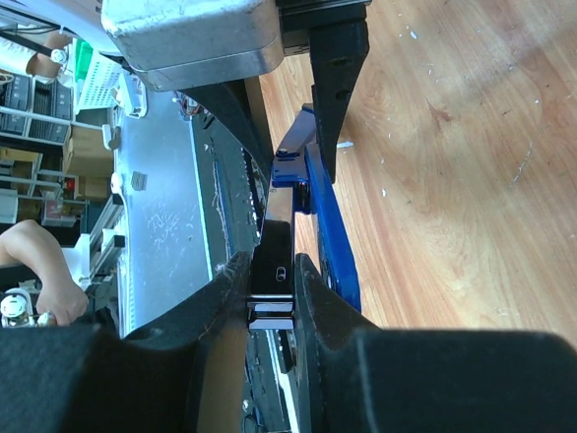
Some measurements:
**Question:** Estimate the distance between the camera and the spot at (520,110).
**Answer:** From the lens, the spot at (520,110) is about 9.1 inches away.

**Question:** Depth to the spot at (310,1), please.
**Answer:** From the viewpoint of this photo, the spot at (310,1) is 5.5 inches away.

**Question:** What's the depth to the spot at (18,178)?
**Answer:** The camera sees the spot at (18,178) at a depth of 179.0 inches.

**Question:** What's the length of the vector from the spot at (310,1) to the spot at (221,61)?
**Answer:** The distance from the spot at (310,1) to the spot at (221,61) is 2.5 inches.

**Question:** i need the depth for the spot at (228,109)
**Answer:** The depth of the spot at (228,109) is 7.2 inches.

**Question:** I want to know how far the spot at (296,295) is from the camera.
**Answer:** The camera depth at the spot at (296,295) is 4.3 inches.

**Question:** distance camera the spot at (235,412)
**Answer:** The camera depth at the spot at (235,412) is 3.9 inches.

